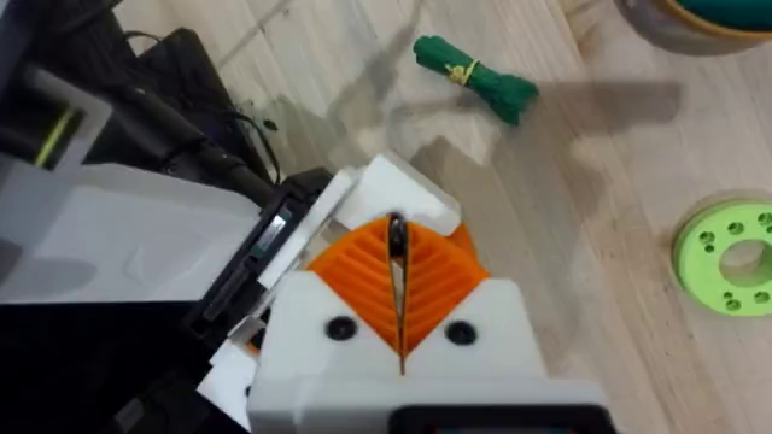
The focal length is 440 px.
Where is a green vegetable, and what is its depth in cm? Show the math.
Pixel: (473, 75)
Edge pixels: (420, 38), (526, 107)
Apparent size = √((526 − 420)² + (107 − 38)²) = 126 px
Physical size ≈ 9.7 cm
Depth = focal length × physical size ÷ apparent size = 440 × 9.7 ÷ 126 = 33.9 cm
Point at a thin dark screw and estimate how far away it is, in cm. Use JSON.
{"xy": [397, 239], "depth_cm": 18.1}
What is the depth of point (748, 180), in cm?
32.9
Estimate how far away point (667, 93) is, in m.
0.328
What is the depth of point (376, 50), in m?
0.372
